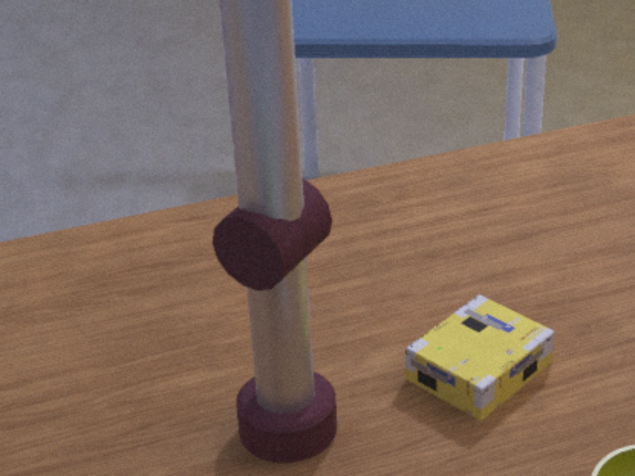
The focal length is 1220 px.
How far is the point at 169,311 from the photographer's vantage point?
973 mm

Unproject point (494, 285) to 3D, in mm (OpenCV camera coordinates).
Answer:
(144, 38, 983)

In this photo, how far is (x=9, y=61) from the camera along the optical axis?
2.828 metres

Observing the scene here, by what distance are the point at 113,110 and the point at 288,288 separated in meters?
1.917

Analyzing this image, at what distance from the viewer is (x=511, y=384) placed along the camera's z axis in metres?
0.863

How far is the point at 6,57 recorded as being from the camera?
2849 mm

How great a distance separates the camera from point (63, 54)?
9.357ft

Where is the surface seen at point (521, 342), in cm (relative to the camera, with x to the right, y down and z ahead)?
(14.7, 7.5, 87.3)

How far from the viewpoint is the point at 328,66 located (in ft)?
9.013

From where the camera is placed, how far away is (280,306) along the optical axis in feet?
2.507

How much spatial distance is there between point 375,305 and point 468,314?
93 mm

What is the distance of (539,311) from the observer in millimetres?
951
